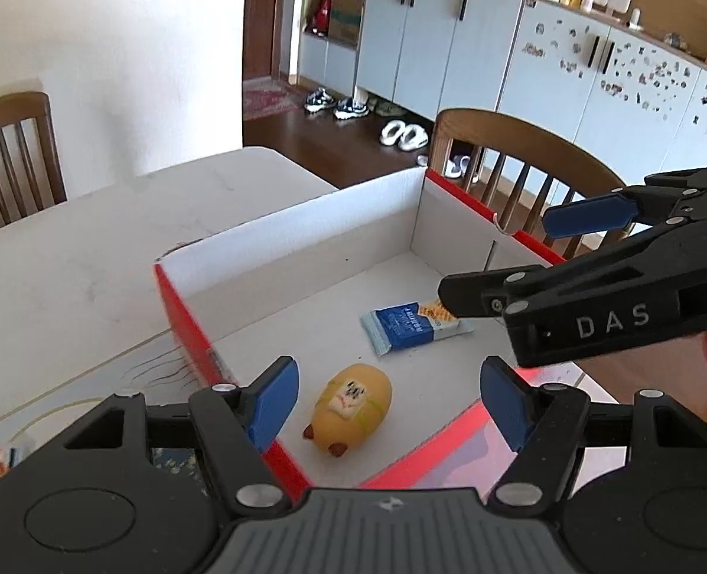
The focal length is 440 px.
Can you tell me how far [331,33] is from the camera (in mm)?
2525

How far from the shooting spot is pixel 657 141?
1397 millimetres

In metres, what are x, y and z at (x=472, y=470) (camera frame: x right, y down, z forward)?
(0.089, 0.144, 0.317)

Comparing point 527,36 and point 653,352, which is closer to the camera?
point 653,352

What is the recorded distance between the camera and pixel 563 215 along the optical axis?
219 millimetres

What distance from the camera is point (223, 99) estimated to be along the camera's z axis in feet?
4.061

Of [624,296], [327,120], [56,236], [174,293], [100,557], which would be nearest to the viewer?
[100,557]

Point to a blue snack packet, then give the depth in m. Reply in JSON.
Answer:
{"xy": [411, 330], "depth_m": 0.393}

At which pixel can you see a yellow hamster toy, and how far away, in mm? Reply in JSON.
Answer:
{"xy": [351, 407], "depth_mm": 294}

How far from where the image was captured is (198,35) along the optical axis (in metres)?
1.048

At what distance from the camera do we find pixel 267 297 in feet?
1.287

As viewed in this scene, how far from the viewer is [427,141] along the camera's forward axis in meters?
2.344

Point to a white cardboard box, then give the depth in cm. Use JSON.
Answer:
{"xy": [300, 244], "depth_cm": 38.2}

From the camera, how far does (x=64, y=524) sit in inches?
1.91

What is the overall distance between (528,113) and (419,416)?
1.861 m

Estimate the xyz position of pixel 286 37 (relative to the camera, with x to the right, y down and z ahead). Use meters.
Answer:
(-0.500, -1.734, 2.754)

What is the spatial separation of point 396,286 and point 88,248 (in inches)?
13.97

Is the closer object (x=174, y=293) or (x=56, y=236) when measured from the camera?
(x=174, y=293)

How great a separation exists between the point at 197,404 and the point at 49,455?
3.7 cm

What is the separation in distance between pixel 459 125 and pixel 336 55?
213.0 cm
